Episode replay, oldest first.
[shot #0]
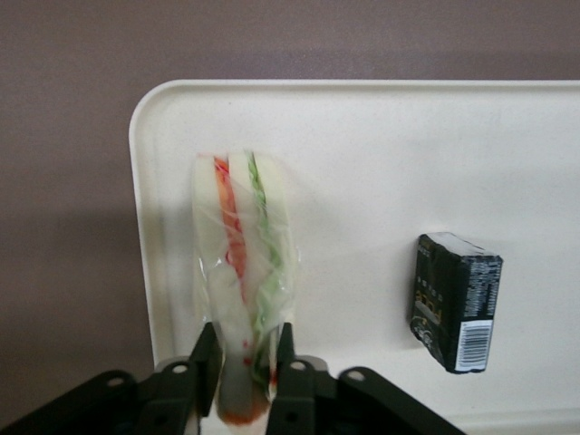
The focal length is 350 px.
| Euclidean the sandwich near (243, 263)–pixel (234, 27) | 14.2 cm |
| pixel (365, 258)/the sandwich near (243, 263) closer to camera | The sandwich near (243, 263) |
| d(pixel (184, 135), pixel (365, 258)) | 14.6 cm |
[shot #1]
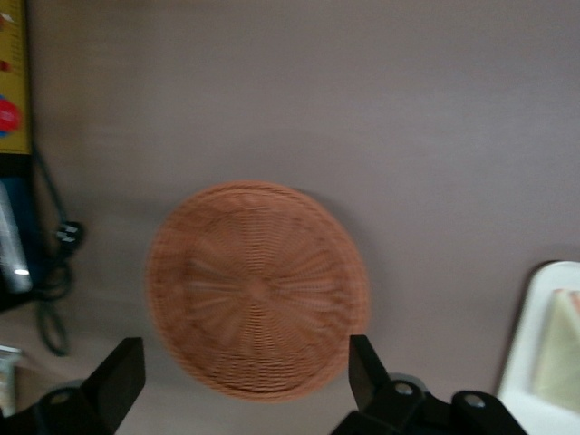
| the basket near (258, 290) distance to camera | 49.0 cm |
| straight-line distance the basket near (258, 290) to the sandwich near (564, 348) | 39.8 cm |
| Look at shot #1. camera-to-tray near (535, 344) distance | 44.7 cm |
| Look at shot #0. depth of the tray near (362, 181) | 23.5 cm |
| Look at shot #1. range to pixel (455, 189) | 43.7 cm |
